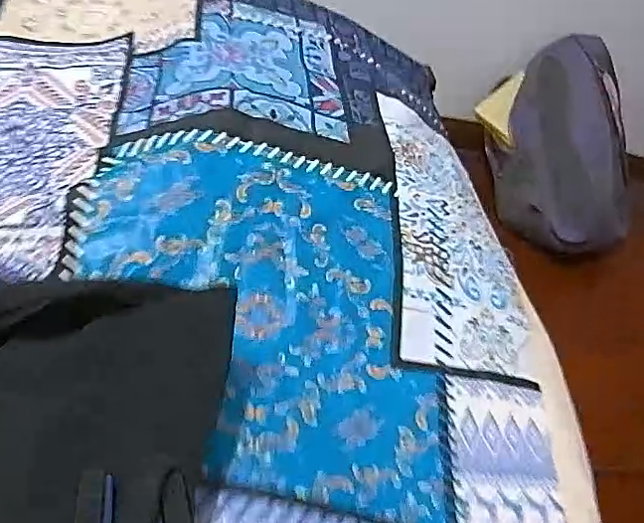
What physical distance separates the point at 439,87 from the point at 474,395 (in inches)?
44.56

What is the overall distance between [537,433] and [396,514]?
13.0 centimetres

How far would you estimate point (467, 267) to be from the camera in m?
0.439

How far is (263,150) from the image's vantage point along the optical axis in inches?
16.50

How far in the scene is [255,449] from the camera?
298 millimetres

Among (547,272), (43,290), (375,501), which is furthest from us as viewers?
(547,272)

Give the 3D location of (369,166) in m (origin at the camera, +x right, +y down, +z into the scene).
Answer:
(0.037, -0.070, 0.456)

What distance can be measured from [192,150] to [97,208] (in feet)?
0.245

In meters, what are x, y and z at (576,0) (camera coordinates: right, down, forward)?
(0.623, -0.587, 1.232)

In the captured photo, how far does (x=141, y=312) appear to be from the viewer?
0.882 ft

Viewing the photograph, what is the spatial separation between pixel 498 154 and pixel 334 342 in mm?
1037

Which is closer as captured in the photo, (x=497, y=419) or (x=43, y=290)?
(x=43, y=290)

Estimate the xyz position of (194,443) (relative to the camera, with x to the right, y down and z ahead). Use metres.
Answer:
(-0.051, 0.075, 0.240)

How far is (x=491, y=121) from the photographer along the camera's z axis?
1.270 m

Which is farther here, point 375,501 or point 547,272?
point 547,272

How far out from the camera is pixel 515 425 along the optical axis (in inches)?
15.01

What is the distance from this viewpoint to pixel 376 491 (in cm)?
31.5

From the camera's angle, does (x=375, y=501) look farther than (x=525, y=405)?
No

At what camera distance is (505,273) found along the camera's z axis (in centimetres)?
46.5

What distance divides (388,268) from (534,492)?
17.3cm

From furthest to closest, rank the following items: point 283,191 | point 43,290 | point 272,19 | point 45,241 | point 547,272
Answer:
point 547,272 → point 272,19 → point 283,191 → point 45,241 → point 43,290

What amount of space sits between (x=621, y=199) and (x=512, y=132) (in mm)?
281

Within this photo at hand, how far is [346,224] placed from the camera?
16.52 inches
